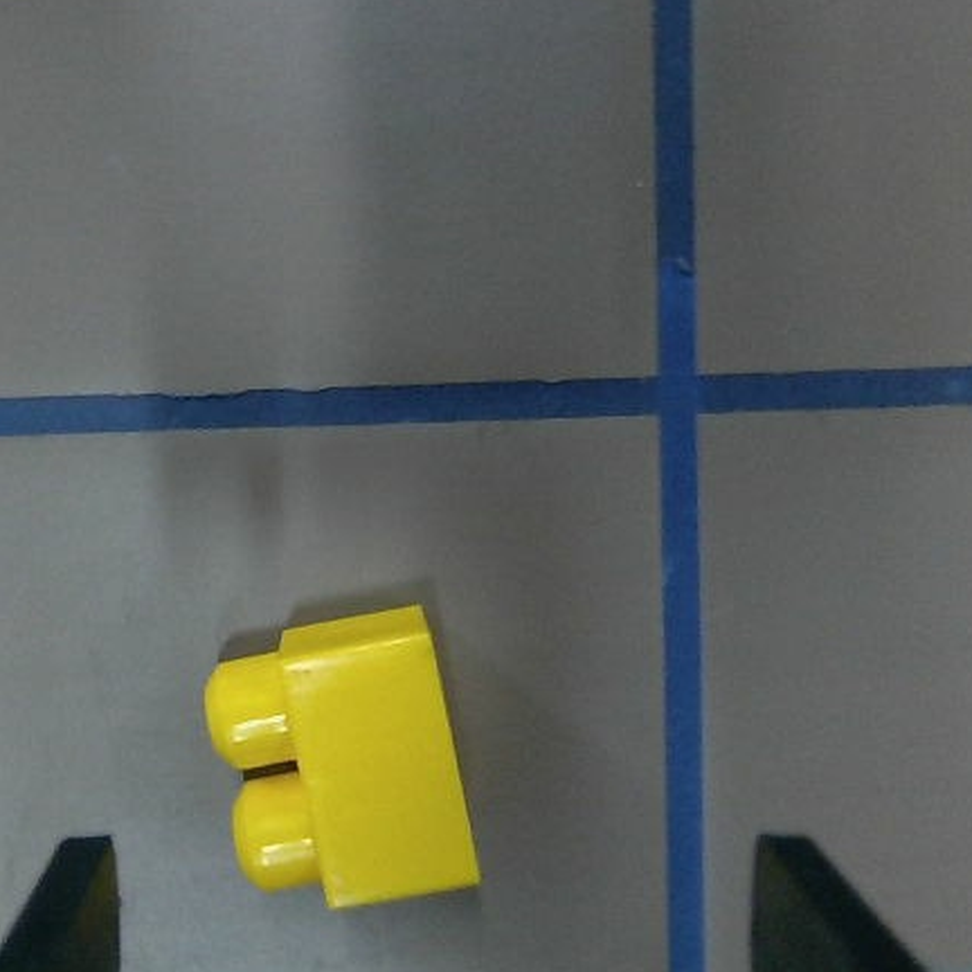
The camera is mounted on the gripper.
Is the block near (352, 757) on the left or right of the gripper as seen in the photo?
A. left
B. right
A. left
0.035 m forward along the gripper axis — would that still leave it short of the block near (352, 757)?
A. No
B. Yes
B. Yes
